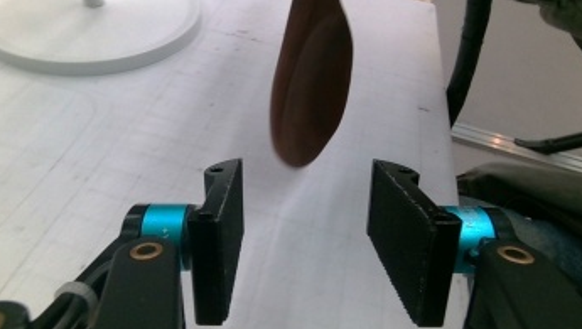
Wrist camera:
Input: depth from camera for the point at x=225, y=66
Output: About 13.1 inches
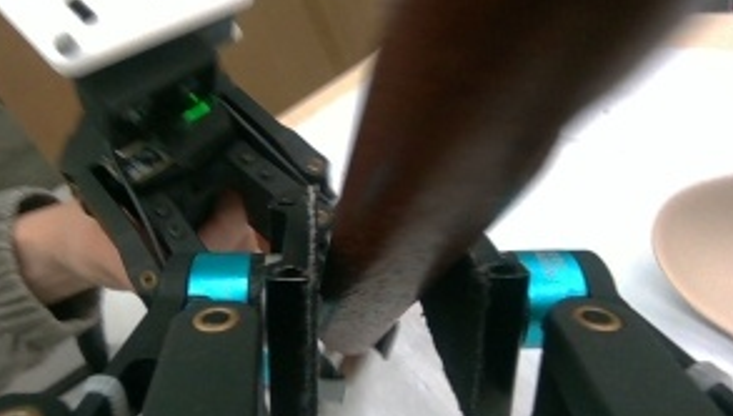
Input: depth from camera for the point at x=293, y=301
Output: About 3.0 inches
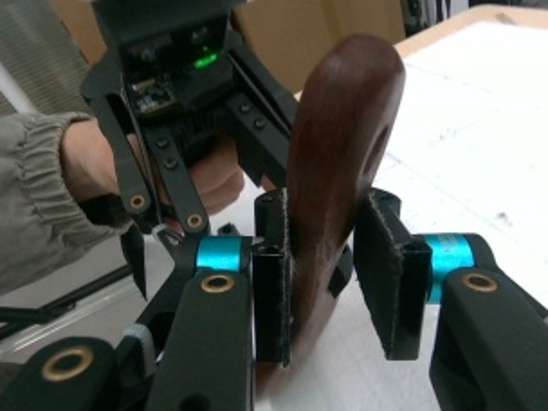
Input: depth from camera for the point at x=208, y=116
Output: About 7.3 inches
